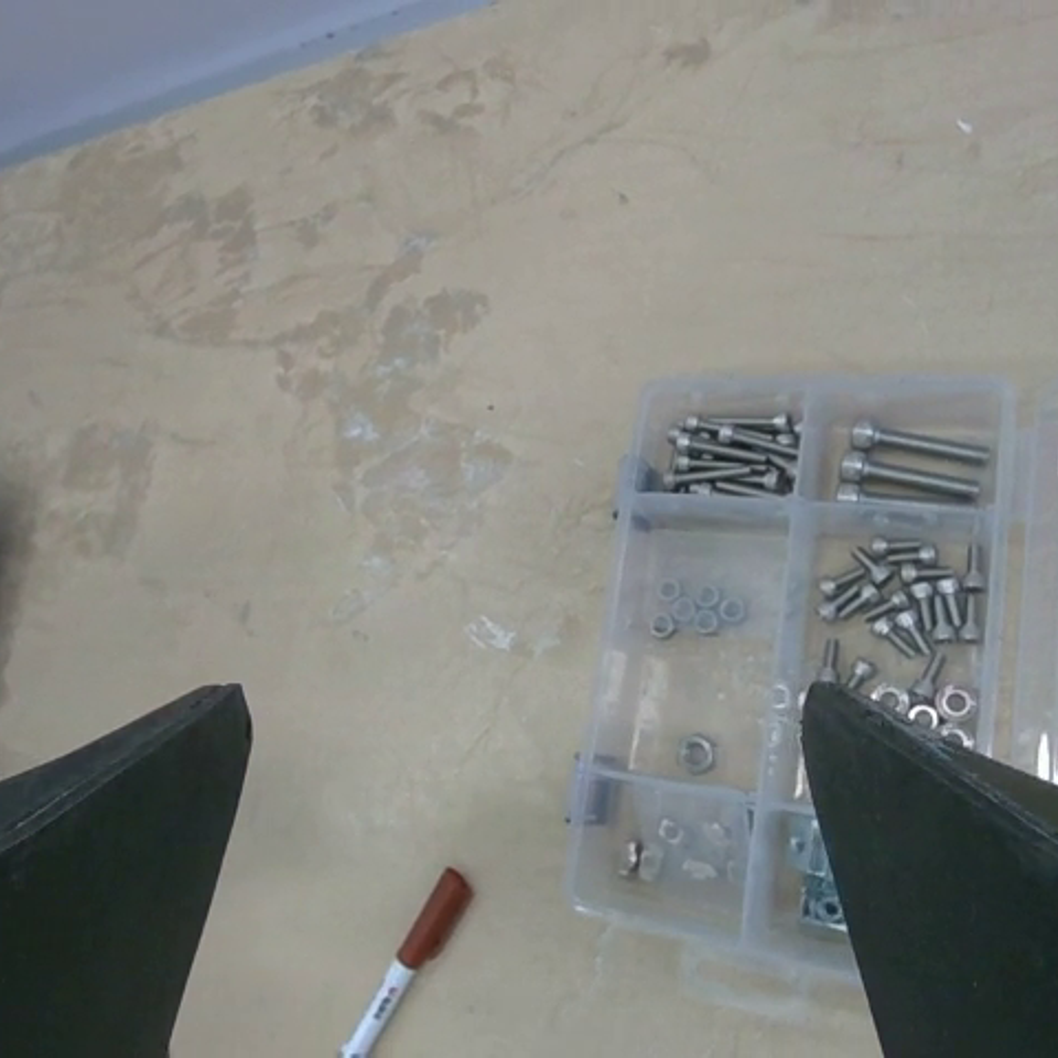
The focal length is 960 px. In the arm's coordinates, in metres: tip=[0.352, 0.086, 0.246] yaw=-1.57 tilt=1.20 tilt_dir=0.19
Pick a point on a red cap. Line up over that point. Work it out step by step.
Red cap: pixel (446, 904)
Spot straight below the gripper: (801, 809)
Offset right in the image ≈ -0.142 m
Offset up in the image ≈ -0.032 m
Image right, in the arm's axes = (cos(yaw), sin(yaw)) = (cos(-1.57), sin(-1.57)) = (0.001, -1.000)
Image up, in the arm's axes = (-sin(yaw), cos(yaw)) = (1.000, 0.001)
Move = offset right × image right + offset up × image up = -0.142 × (0.001, -1.000) + (-0.032) × (1.000, 0.001) = (-0.032, 0.142) m
Goal = tip + move = (0.352, 0.086) + (-0.032, 0.142) = (0.320, 0.228) m
Length of the move = √((-0.032)² + 0.142²) = 0.146 m
Lined up already (within 0.02 m)? 0.146 ≥ 0.02, so no
